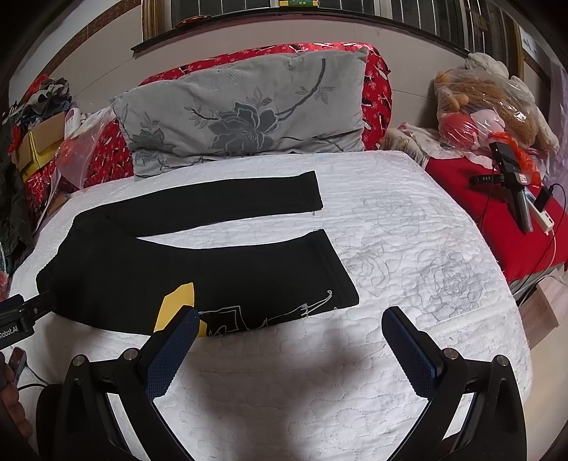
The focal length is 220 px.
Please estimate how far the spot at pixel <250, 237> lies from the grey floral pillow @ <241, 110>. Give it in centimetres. It comes to 30.4 cm.
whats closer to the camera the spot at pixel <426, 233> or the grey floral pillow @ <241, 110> The spot at pixel <426, 233> is nearer.
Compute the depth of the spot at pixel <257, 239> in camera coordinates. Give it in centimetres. 26.9 cm, roughly.
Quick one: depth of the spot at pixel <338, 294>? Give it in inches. 8.1 in from the camera.
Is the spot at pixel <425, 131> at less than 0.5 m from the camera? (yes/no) No.
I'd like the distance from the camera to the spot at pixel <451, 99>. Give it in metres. Approximately 0.469 m.
